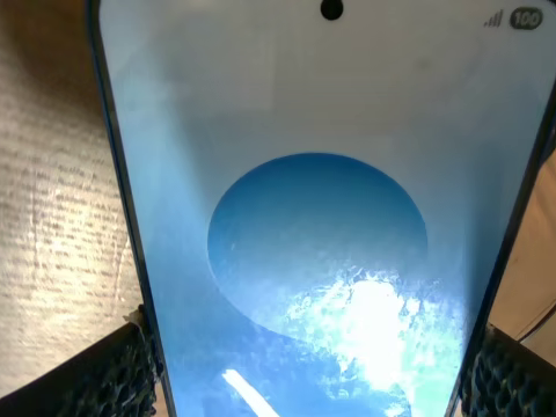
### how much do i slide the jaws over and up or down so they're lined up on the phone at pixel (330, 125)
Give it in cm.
0.3 to the right, 5.7 up

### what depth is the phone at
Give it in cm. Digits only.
6.3

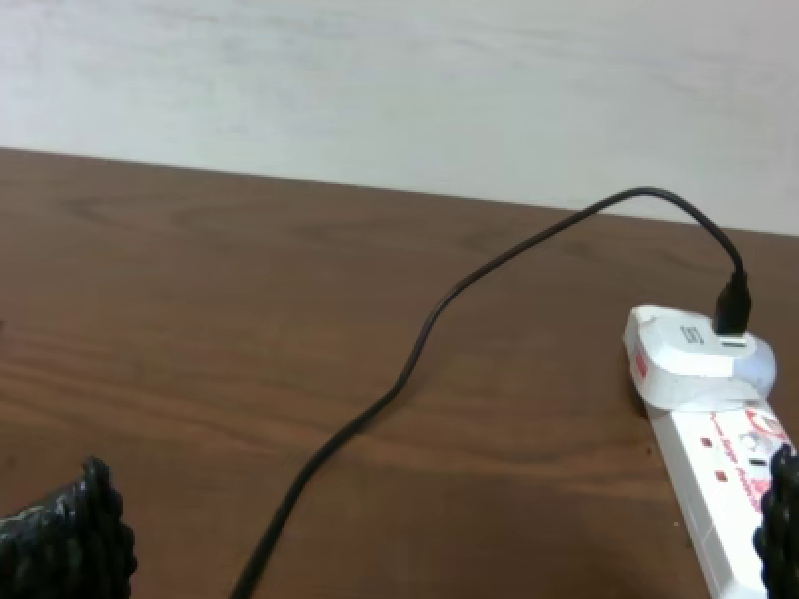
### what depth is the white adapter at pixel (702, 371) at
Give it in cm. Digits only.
32.4

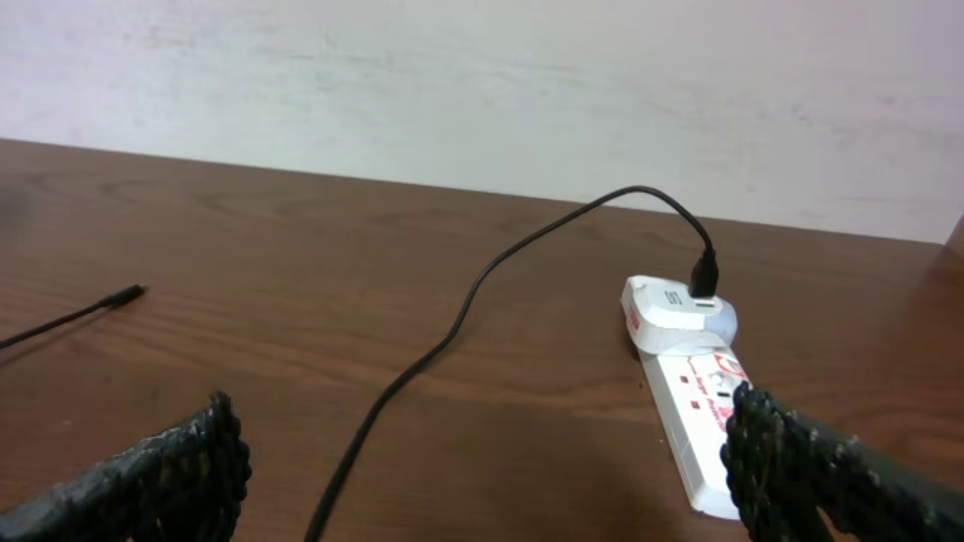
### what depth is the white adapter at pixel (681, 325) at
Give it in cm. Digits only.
32.4

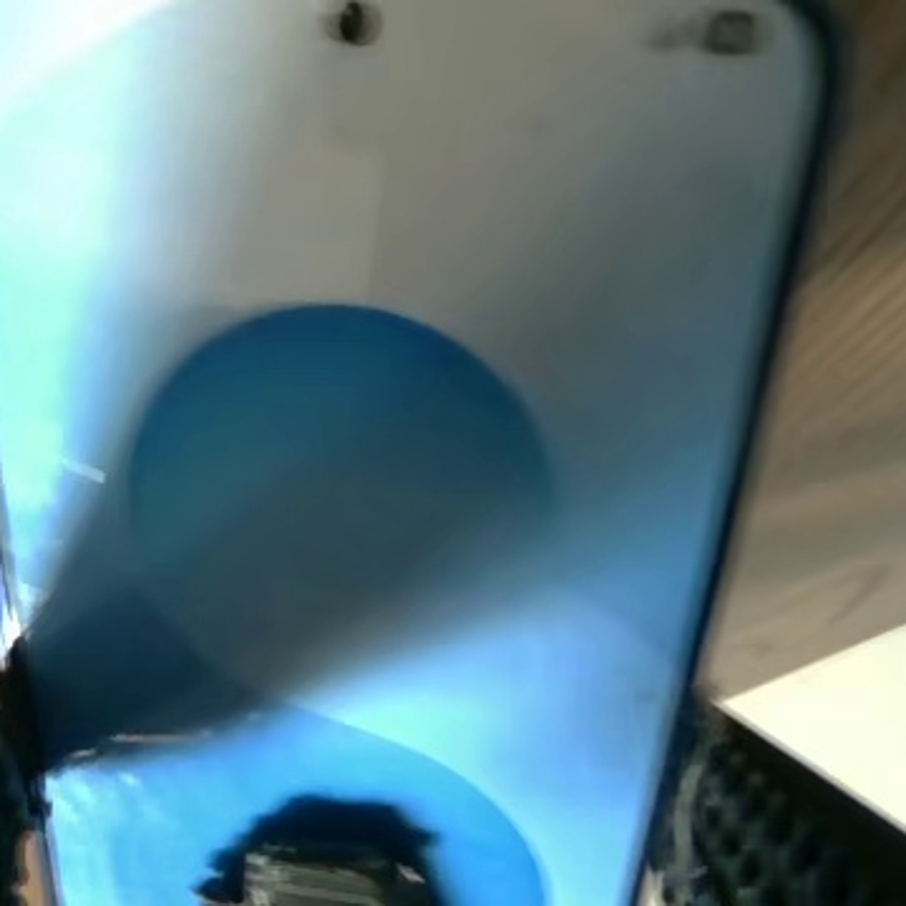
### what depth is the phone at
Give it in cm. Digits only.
6.2

